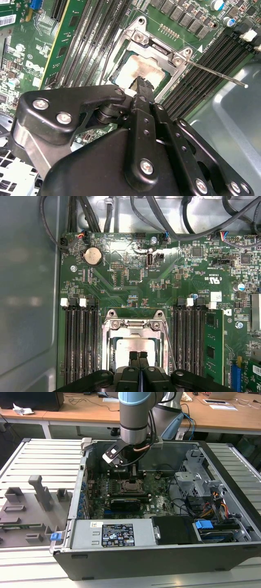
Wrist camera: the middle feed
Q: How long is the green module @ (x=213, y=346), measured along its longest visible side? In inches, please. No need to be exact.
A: My estimate is 3 in.
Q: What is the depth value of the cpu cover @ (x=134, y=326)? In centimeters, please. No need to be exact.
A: Looks like 18 cm.
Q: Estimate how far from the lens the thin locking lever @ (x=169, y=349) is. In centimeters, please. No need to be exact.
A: Estimated at 18 cm.
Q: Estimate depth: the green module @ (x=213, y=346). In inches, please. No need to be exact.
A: It's about 6 in away.
